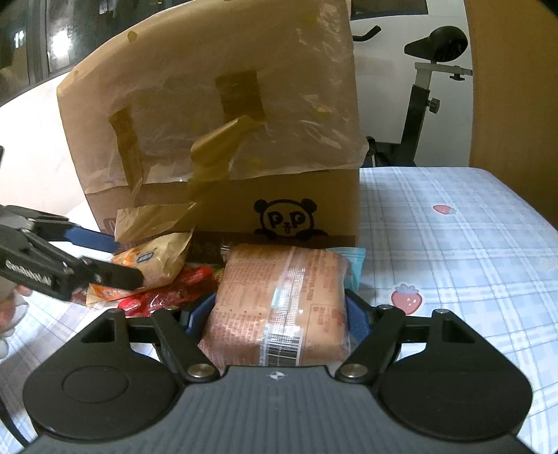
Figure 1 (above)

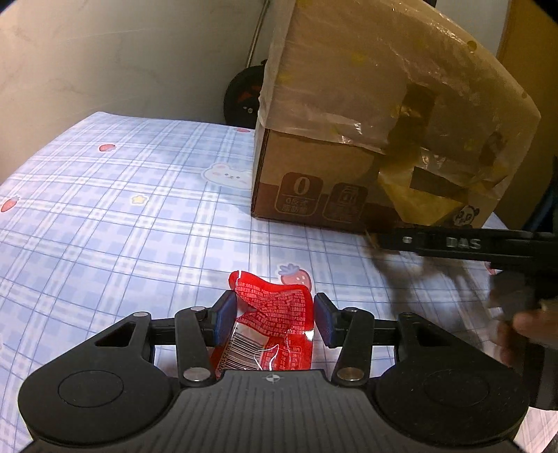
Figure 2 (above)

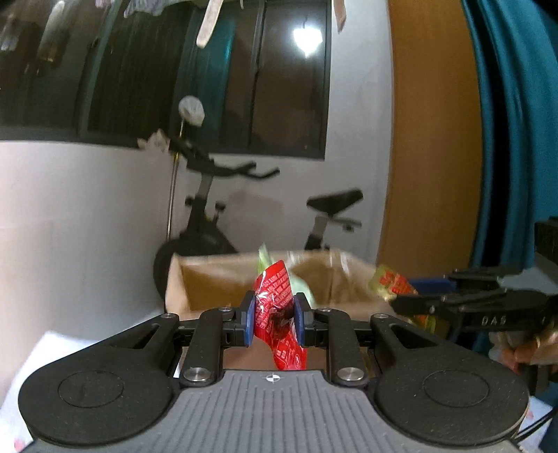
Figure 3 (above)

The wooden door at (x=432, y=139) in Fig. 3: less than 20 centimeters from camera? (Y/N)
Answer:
N
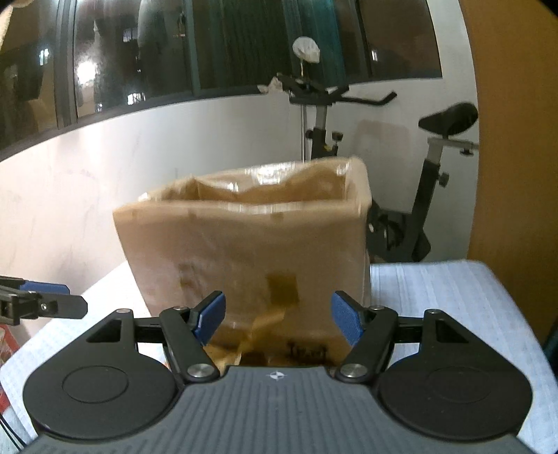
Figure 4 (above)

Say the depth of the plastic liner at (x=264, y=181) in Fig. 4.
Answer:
The depth is 38.8 centimeters.
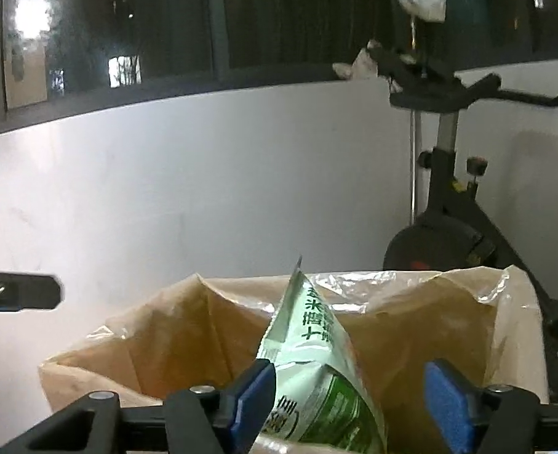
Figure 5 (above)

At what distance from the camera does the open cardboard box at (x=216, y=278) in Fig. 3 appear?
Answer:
Estimated at 38.5 centimeters.
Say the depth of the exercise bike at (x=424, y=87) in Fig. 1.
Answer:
It's roughly 65.6 centimeters from the lens.
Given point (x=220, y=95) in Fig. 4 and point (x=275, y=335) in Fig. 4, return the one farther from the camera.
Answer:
Point (x=220, y=95) in Fig. 4 lies farther out.
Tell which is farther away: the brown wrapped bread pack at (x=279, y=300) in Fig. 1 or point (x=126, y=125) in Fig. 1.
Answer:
It's point (x=126, y=125) in Fig. 1.
